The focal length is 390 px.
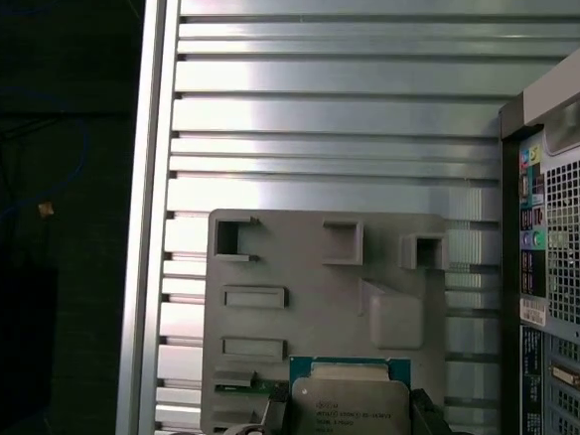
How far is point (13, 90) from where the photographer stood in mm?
1294

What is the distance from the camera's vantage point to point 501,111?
1.143 feet

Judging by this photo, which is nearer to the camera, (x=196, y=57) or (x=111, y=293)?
(x=196, y=57)

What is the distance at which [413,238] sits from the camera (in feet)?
1.034

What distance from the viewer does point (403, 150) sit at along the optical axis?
36.7cm

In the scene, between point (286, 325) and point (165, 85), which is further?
point (165, 85)

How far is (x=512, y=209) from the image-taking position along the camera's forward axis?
338mm

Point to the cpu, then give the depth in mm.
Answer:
[349,411], 120 mm

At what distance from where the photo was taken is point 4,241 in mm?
1244

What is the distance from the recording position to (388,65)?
37.4 centimetres

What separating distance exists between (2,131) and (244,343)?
1.275 m

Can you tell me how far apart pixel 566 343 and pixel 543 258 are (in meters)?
0.069

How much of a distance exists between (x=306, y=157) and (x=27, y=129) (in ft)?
4.087

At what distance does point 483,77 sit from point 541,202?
135 millimetres

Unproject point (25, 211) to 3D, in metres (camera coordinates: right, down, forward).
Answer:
(-0.849, -0.021, 1.249)

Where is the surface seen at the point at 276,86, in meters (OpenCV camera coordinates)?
(-0.013, -0.127, 0.381)

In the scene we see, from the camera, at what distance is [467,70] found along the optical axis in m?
0.368

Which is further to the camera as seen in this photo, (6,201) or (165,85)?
(6,201)
